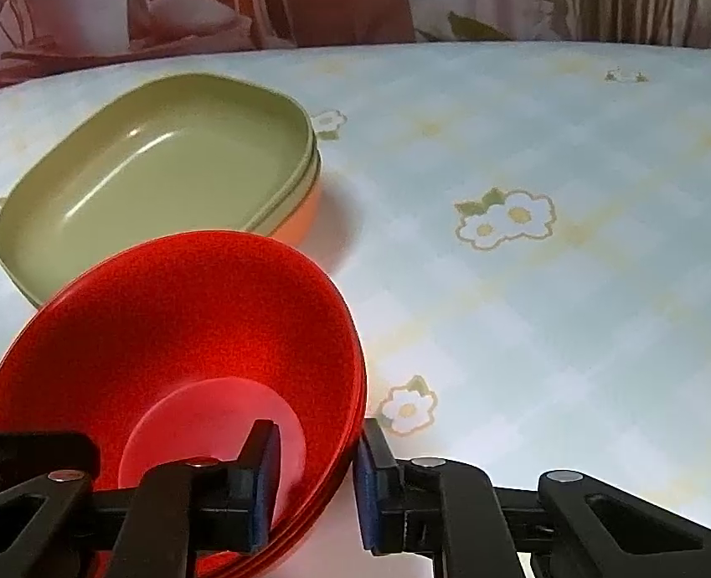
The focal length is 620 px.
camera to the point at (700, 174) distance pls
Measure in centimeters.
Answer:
Roughly 27.9 cm.
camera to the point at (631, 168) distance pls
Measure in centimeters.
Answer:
Roughly 29.1 cm.
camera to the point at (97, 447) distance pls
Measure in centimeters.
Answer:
Roughly 16.7 cm.
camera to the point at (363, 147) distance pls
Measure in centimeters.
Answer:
Roughly 34.0 cm.
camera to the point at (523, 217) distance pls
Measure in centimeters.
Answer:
Roughly 28.2 cm.
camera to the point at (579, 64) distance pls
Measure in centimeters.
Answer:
Roughly 36.8 cm.
